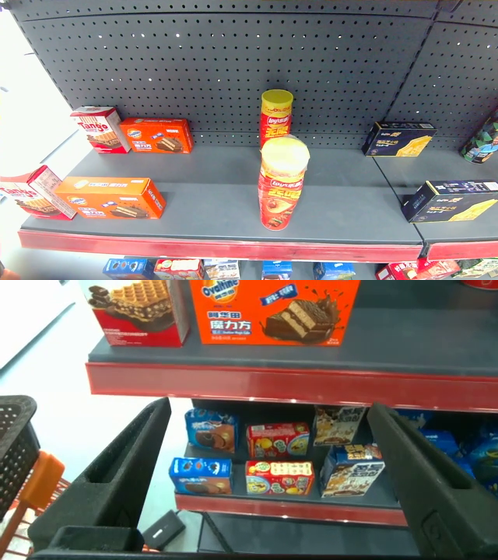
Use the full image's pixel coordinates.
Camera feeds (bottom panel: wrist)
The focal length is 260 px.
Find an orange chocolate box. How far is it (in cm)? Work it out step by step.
Location: (276, 311)
Edges: (196, 313), (350, 313)
Span in pixels = 350 - 196 = 154 px
Real span ≈ 16.6 cm
Depth = focal length * real span / span in pixels = 260 * 16.6 / 154 = 28.0 cm
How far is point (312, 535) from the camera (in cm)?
89.2
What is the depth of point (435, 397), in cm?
29.3
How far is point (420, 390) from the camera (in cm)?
29.0
